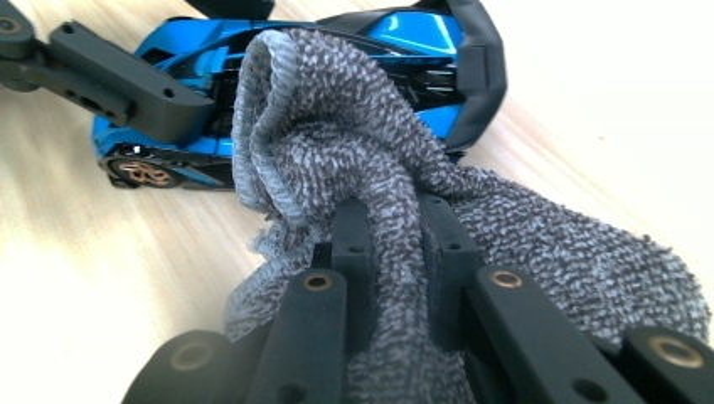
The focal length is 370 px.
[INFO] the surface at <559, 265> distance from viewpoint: 3 inches
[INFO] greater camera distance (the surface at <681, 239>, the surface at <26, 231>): The surface at <26, 231>
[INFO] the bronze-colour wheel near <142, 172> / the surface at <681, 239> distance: 7 inches
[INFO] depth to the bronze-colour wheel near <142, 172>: 5 inches
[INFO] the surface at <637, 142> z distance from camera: 5 inches
